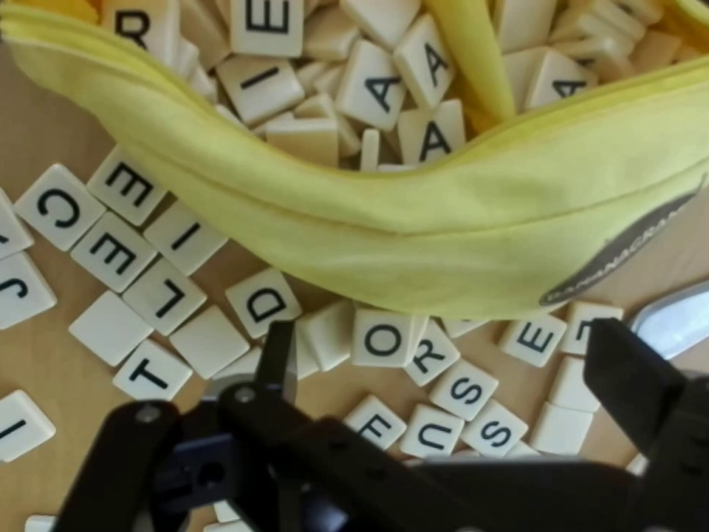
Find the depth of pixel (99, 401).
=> 18 centimetres
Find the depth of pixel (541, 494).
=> 9 centimetres
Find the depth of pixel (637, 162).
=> 14 centimetres
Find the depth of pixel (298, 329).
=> 18 centimetres
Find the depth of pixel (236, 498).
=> 11 centimetres
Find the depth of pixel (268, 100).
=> 15 centimetres
